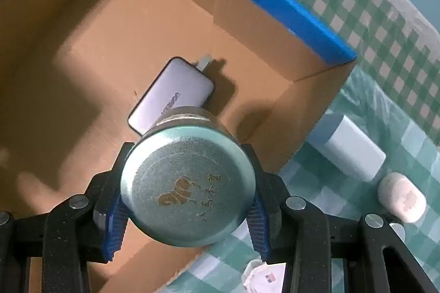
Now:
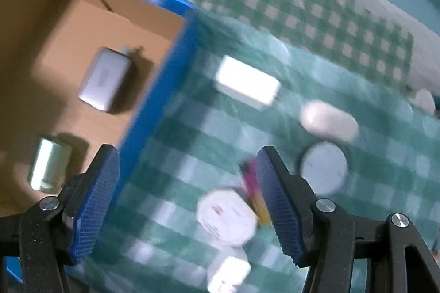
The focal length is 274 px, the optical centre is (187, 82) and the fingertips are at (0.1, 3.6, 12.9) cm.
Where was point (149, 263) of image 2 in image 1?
out of view
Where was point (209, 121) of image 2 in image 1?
[286, 175]
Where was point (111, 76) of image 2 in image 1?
[181, 103]
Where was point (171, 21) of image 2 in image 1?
[291, 49]
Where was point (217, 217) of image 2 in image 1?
[267, 284]
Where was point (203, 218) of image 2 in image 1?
[251, 283]
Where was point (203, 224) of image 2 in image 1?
[249, 288]
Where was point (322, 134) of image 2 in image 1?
[395, 210]
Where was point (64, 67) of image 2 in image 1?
[106, 60]
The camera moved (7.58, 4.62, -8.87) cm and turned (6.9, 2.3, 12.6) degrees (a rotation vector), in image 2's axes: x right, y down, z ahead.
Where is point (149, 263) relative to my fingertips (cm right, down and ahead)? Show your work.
Match in image 1: out of view, so can't triangulate
Estimated depth ≈ 27.1 cm
Right of the camera ≈ -4.4 cm
Down from the camera ≈ 21.6 cm
From the fingertips = (right, down, depth) - fingertips = (-4.4, 21.6, 27.1) - (0.1, 3.6, 12.9) = (-4.5, 18.0, 14.2) cm
If I closed now, would that point be between the fingertips? no
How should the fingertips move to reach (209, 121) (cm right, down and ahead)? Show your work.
Match in image 1: (286, 175)
Lens distortion: too large to triangulate
Estimated depth ≈ 30.8 cm
Right of the camera = (x - centre x) · depth / focal length = (209 - 187) · 30.8 / 274 = 2.5 cm
Down from the camera = (y - centre y) · depth / focal length = (121 - 82) · 30.8 / 274 = 4.4 cm
From the fingertips = (right, down, depth) - fingertips = (2.5, 4.4, 30.8) - (0.1, 3.6, 12.9) = (2.4, 0.8, 17.9) cm
If I closed now, would that point be between the fingertips? no
